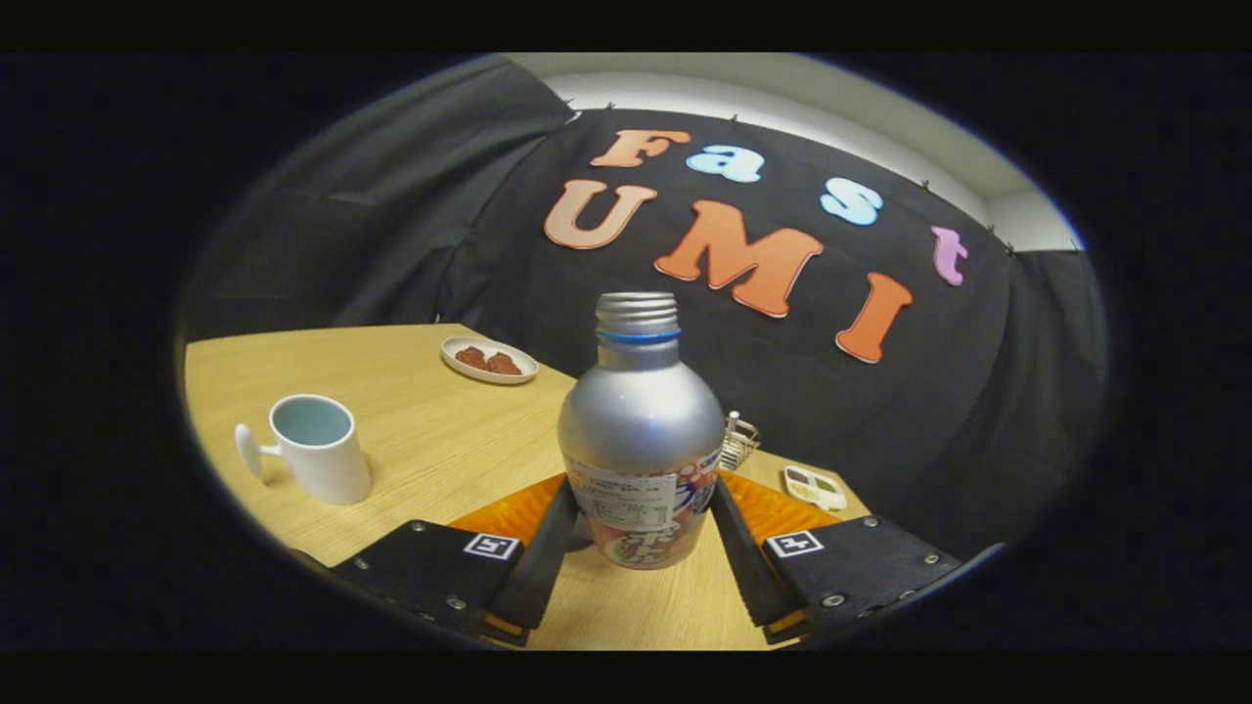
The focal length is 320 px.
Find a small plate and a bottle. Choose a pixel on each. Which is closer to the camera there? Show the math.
Small plate: pixel (454, 343), depth ≈ 60.9 cm
Bottle: pixel (641, 423), depth ≈ 10.0 cm
Compare the depths: 10.0 < 60.9
Answer: bottle
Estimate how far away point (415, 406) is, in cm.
37.3
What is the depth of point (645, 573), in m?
0.258
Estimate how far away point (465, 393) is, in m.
0.477
